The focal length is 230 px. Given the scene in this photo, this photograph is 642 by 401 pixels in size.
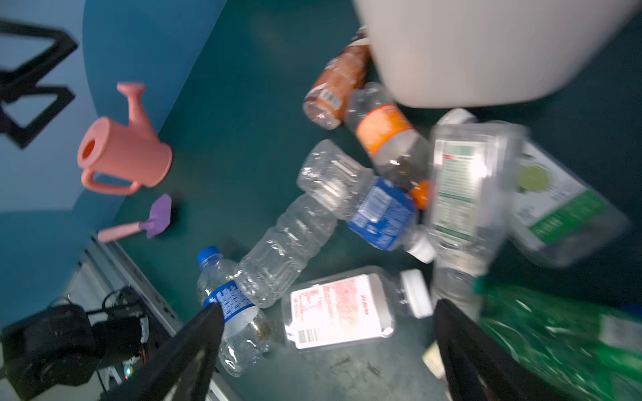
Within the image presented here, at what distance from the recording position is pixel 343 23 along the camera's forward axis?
398 millimetres

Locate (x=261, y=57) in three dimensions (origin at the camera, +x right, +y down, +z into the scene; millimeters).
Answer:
(-129, -248, 469)

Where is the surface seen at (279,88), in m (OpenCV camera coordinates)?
(-0.082, -0.169, 0.420)

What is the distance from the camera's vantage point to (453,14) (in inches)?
6.34

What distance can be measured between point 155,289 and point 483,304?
50.1 centimetres

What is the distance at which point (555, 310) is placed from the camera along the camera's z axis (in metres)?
0.164

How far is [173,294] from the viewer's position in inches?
15.21

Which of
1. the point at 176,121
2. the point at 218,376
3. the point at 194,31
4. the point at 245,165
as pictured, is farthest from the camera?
the point at 194,31

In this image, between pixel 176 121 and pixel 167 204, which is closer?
pixel 167 204

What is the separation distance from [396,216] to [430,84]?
0.135m

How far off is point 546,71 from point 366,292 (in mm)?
251

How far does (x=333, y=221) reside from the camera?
257 millimetres

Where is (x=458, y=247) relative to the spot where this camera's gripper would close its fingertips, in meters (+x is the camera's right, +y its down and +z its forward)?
(0.108, -0.004, 0.084)

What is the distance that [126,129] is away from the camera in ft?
1.370

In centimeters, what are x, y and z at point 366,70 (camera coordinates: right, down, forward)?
(6.5, -16.3, 34.1)

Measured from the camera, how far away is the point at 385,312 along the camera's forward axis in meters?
0.213

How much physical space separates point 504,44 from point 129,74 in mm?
670

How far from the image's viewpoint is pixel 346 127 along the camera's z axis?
0.335 metres

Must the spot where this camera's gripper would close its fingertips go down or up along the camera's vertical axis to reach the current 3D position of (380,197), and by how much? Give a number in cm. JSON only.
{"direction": "up", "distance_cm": 3.9}

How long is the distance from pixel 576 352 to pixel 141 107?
64.4 cm

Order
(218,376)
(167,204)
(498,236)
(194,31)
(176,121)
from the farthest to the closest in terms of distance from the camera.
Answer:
(194,31), (176,121), (167,204), (218,376), (498,236)

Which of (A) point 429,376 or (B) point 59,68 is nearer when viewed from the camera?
(A) point 429,376

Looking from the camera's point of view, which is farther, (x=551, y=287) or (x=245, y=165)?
(x=245, y=165)

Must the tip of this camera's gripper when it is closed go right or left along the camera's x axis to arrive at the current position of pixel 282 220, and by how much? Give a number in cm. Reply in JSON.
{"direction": "left", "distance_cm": 4.7}

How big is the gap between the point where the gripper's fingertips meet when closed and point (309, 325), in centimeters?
16.6

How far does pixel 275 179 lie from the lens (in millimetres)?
365

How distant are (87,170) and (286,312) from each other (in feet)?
1.448
